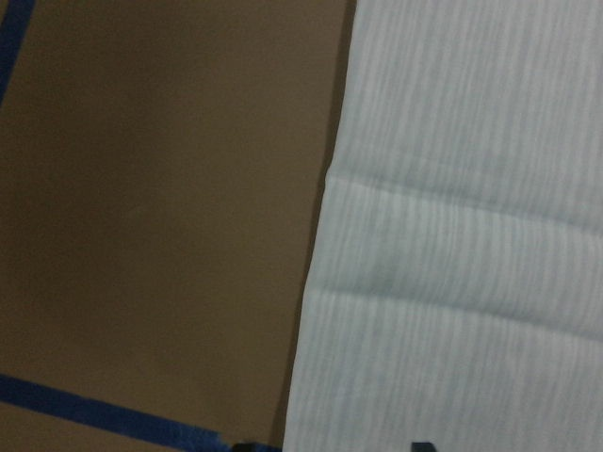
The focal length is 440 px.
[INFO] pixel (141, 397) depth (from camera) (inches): 6
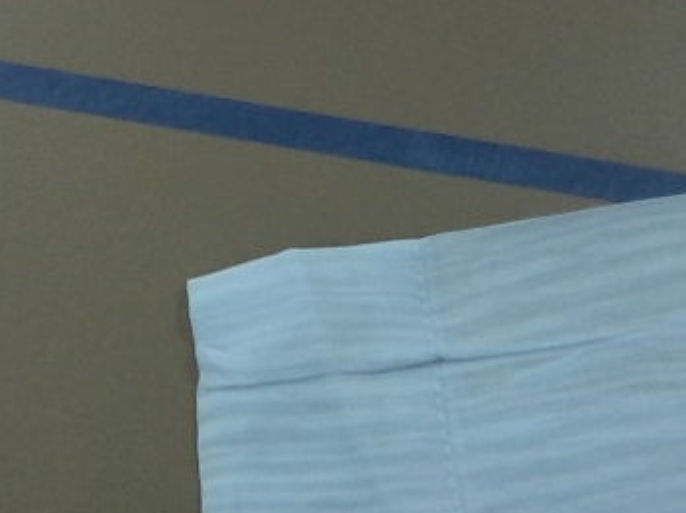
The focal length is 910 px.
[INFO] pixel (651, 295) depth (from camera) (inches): 8
